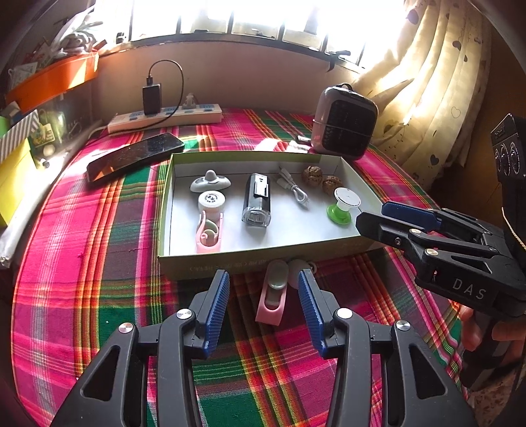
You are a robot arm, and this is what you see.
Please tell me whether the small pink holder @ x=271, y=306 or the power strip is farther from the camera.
The power strip
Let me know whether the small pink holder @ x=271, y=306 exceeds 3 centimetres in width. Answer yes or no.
No
